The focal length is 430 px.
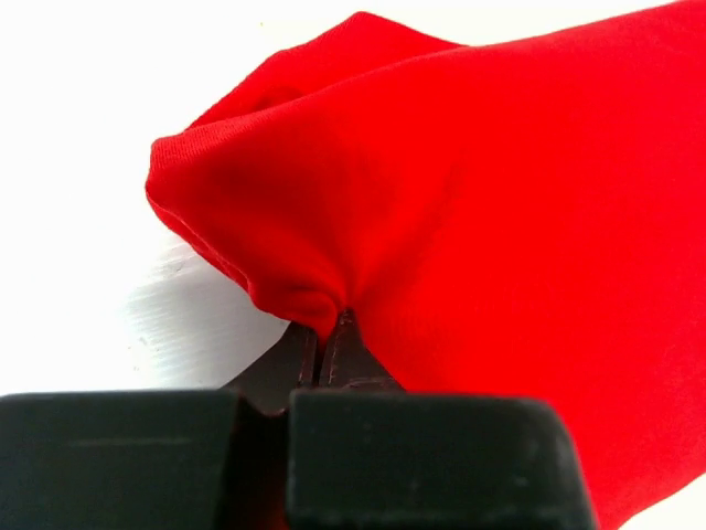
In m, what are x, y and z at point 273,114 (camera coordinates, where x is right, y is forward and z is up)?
(-0.017, 0.103, 0.037)

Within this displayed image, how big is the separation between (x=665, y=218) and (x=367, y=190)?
0.13 m

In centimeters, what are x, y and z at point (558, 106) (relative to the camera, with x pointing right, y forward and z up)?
(7.0, 14.0, 5.3)

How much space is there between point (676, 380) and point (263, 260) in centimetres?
18.5

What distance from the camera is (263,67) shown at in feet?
0.37

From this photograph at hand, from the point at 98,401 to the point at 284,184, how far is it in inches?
3.10

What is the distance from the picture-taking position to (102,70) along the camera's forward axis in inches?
4.58

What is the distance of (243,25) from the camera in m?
0.12

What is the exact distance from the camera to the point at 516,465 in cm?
3.1

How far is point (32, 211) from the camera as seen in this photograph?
0.12 meters

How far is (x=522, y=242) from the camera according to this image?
0.485 ft

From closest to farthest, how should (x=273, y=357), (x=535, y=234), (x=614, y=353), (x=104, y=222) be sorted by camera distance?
(x=273, y=357), (x=104, y=222), (x=535, y=234), (x=614, y=353)

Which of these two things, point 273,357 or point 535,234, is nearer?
point 273,357

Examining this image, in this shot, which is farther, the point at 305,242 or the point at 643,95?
the point at 643,95

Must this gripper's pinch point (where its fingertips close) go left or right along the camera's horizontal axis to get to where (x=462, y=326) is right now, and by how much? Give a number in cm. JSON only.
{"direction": "right", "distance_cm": 4.5}

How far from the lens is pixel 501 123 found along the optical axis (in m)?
0.13

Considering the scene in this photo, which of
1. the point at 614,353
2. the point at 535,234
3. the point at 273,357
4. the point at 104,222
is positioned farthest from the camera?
the point at 614,353

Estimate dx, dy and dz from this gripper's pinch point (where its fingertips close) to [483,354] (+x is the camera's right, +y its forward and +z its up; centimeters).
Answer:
(5.4, 0.2, -1.3)

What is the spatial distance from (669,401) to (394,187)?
16.0 centimetres

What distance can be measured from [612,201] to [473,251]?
0.06 meters

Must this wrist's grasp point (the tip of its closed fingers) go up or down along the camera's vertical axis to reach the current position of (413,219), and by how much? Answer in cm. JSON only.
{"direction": "up", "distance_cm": 3.2}

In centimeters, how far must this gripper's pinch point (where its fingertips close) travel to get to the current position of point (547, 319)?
8.0

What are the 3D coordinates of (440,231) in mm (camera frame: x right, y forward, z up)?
(30, 137, 12)

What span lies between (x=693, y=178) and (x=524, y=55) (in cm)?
9.0

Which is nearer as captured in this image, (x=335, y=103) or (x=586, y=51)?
(x=335, y=103)

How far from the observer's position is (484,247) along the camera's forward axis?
0.14 metres

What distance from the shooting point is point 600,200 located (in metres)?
0.15
